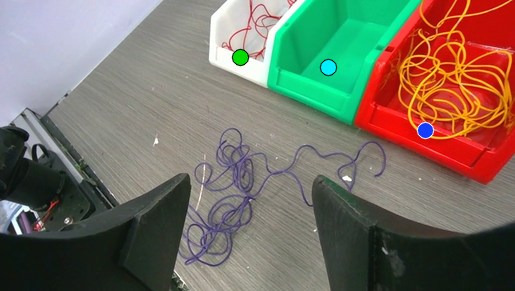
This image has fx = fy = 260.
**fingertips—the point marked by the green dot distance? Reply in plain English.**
Distance from the fingertips to the point marked by the green dot: 10.0 inches.

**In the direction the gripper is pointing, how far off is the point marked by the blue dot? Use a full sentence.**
The fingertips would come level with the point marked by the blue dot after a forward move of 2.9 inches.

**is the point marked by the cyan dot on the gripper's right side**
Yes.

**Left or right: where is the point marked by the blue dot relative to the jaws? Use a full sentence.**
To grasp the point marked by the blue dot, the jaws have to slide right.

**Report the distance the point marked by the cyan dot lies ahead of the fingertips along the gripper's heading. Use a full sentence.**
In the pointing direction, the distance still to close between the jaws and the point marked by the cyan dot is 9.0 inches.

